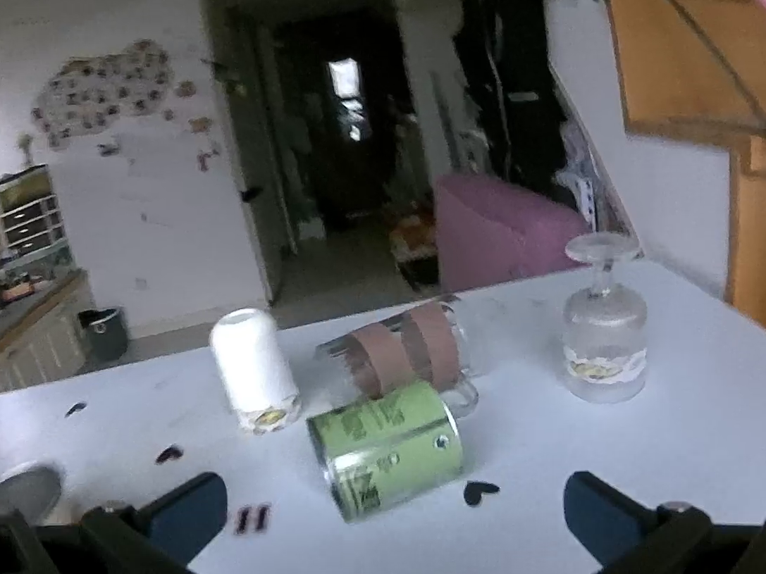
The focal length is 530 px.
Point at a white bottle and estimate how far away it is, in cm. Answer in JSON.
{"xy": [254, 370], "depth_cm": 43.3}
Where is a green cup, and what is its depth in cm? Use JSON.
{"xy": [392, 451], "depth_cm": 31.3}
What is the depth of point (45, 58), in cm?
216.9
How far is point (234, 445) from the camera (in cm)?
44.8
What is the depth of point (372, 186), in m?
4.395
